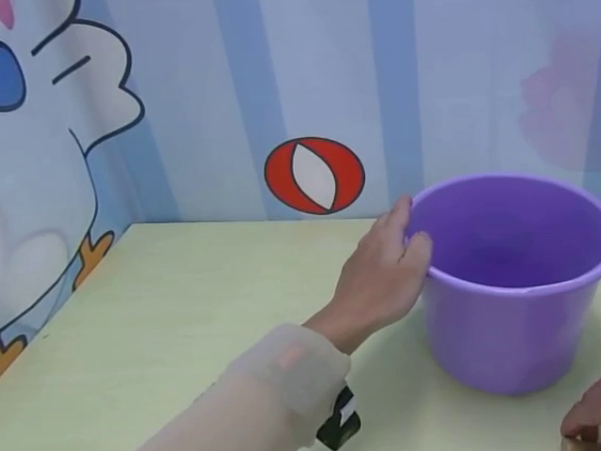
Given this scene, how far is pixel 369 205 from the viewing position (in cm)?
81.6

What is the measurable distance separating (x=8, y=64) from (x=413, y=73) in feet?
1.399

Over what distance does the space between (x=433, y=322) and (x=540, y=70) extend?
37.2 centimetres

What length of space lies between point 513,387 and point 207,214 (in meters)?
0.524

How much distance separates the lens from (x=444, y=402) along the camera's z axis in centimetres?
55.1

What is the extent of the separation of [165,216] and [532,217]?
566 mm

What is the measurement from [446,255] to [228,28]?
0.406 m

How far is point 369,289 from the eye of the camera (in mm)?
444

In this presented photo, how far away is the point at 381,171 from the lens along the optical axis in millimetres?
778

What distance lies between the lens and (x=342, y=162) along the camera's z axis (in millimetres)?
784

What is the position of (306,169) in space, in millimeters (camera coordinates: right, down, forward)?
(8, -87, 798)

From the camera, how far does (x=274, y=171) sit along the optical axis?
0.815 m

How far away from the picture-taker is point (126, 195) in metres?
0.882

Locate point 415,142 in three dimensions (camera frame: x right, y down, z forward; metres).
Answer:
(0.153, -0.123, 0.734)

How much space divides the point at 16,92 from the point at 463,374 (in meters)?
0.548

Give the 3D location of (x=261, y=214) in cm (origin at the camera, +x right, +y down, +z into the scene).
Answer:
(-5.4, -2.0, 85.4)

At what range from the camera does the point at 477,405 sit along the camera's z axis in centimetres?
53.9

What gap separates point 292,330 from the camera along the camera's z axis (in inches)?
16.45
